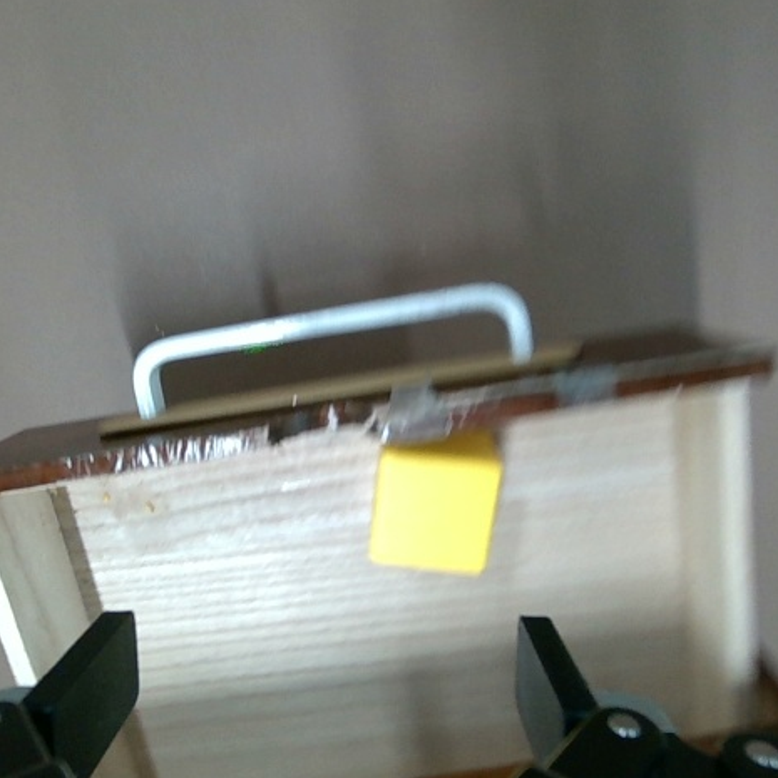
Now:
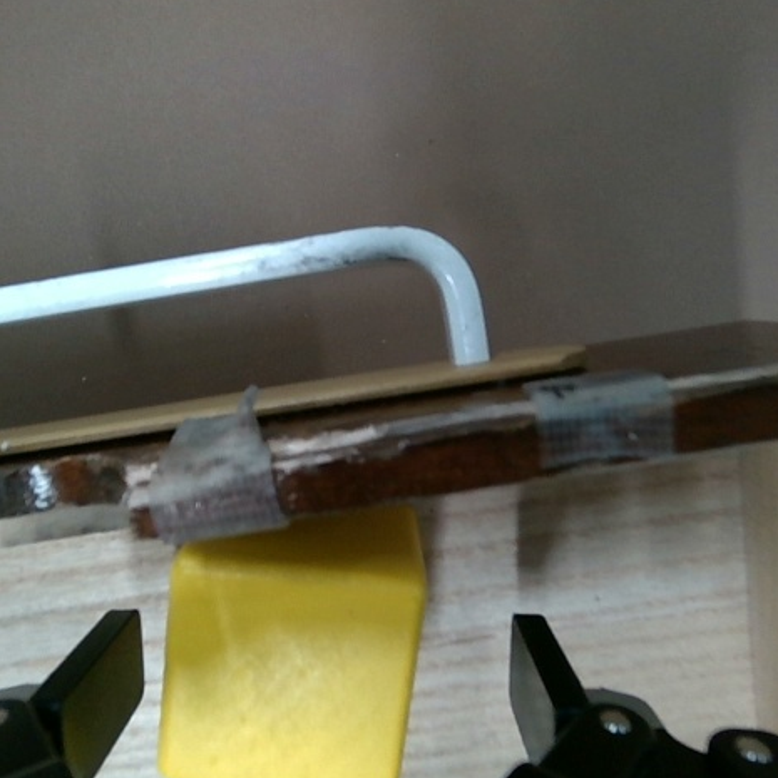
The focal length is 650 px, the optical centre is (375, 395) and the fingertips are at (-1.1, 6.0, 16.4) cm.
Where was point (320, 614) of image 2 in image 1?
[456, 483]
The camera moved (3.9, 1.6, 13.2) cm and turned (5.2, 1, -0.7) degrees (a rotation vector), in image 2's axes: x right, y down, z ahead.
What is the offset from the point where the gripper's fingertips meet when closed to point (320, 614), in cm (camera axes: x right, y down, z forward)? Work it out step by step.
Same point in image 1: (456, 483)
Lens distortion: small
Corrected for the turn = (456, 483) rotated by (-5.2, -1, 0.7) degrees = (444, 545)
Shift in x = 444 - 320 = 124 px
Pixels from centre = 444 - 375 = 69 px
Depth = (focal length * move right - pixels from centre * move ahead) / shift = (650 * 3.9 - 69 * 13.2) / 124 = (2535 - 910.8) / 124 = 1624.2 / 124 = 13.1 cm
Right of the camera = (x - centre x) * depth / focal length = (320 - 375) * 13.1 / 650 = -1.1 cm
Down from the camera = (y - centre y) * depth / focal length = (614 - 395) * 13.1 / 650 = 4.4 cm
Offset = (right, down, depth) - fingertips = (-1.1, 4.4, 13.1) - (-1.1, 6.0, 16.4) = (0.0, -1.6, -3.3) cm
Would closing now pinch that exact spot? no
